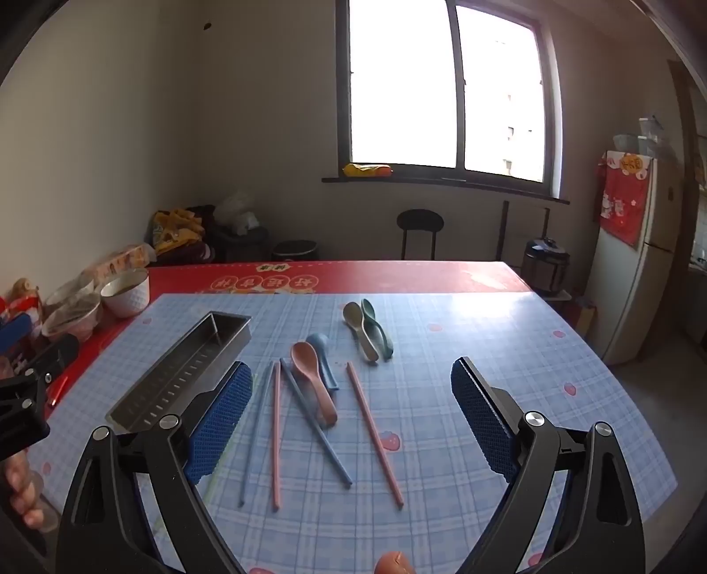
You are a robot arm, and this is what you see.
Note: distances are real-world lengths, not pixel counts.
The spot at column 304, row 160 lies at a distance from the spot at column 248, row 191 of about 0.35 m.
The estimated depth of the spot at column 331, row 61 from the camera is 1.05 m.
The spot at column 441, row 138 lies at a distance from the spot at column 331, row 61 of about 0.76 m.
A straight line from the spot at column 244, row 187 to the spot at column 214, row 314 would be 1.14 m long.
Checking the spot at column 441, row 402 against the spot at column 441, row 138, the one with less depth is the spot at column 441, row 402.
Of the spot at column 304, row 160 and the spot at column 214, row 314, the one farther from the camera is the spot at column 304, row 160.
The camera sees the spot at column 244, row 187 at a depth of 1.35 m.
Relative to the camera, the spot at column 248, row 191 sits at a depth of 1.36 m.
